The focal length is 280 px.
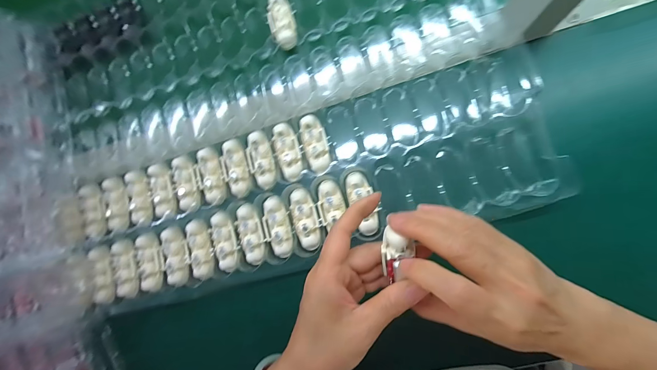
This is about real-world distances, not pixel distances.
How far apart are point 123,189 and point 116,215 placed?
30mm

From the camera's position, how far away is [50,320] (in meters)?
0.28

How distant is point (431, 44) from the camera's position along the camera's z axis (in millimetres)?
293

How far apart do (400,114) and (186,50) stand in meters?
0.27

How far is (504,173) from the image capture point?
268mm

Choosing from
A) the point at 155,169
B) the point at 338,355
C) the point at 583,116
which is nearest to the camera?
the point at 338,355

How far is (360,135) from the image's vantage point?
303 millimetres

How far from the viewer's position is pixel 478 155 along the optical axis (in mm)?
280

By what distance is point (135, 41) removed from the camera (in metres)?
0.34

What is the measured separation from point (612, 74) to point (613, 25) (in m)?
0.05

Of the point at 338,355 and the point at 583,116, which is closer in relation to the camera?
the point at 338,355

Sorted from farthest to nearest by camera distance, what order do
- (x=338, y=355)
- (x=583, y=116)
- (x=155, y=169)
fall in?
(x=155, y=169)
(x=583, y=116)
(x=338, y=355)

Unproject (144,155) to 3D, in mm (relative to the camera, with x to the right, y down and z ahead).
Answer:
(-213, -34, 327)

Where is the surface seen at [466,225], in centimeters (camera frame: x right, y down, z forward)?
(9.1, 2.7, 18.7)

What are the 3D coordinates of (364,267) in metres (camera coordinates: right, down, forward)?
(0.028, 0.065, 0.223)

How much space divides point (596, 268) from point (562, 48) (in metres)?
0.22

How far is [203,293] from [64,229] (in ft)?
0.52

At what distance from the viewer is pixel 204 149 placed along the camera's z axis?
321 millimetres

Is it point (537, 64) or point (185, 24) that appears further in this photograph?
point (185, 24)

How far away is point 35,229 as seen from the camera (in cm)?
28.6

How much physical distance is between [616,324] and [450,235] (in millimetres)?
134

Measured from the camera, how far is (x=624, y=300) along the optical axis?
270 mm

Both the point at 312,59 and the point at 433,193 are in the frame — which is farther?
the point at 312,59
